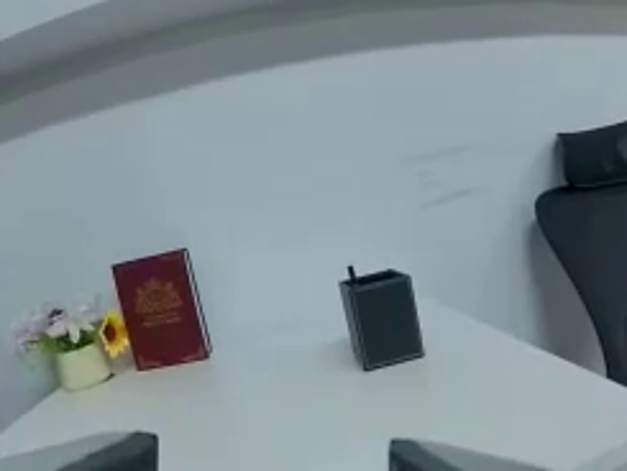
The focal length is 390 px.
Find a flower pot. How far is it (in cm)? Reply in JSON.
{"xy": [83, 367], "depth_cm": 68.7}
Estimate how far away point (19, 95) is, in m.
0.788
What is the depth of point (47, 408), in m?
0.602
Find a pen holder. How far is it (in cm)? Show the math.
Pixel: (380, 303)
Edges: (349, 322), (414, 309)
Size in the image = √((414 - 349)² + (322 - 309)²) = 66 px
Actual size ≈ 9.0 cm
Distance from the camera = focal length × actual size / size in the image = 390 × 9.0 / 66 = 53.2 cm
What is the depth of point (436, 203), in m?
0.832
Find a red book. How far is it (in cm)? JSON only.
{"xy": [157, 293], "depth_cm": 72.8}
